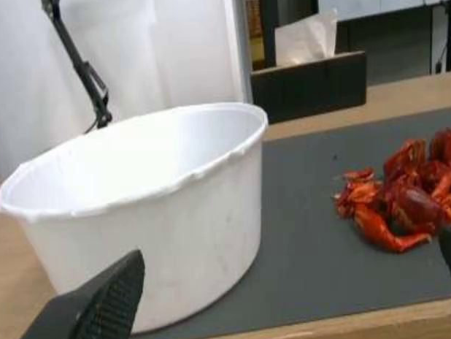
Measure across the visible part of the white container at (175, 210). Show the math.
True size ≈ 17.9 cm
Opposite edges: (42, 261), (261, 178)
Size in the image = √((261 − 42)² + (261 − 178)²) = 234 px
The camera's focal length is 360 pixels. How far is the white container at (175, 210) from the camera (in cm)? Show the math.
Depth = focal length × true size ÷ size in the image = 360 × 17.9 ÷ 234 = 27.5 cm
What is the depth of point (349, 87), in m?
0.72
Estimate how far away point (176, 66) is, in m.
0.85
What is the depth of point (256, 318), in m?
0.28
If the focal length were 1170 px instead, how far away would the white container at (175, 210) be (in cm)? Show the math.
Depth = focal length × true size ÷ size in the image = 1170 × 17.9 ÷ 234 = 89.5 cm
